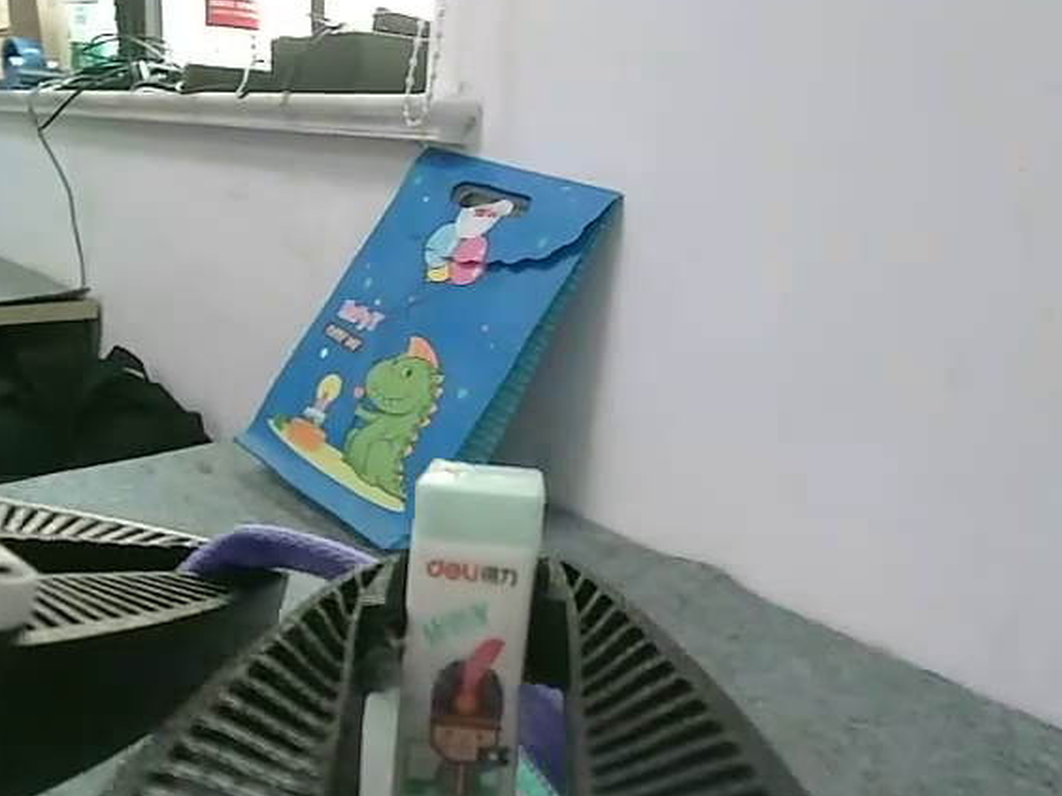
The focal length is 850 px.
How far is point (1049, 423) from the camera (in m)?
0.394
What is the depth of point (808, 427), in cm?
47.7
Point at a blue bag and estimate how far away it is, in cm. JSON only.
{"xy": [415, 361], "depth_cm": 57.1}
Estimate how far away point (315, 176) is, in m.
0.796
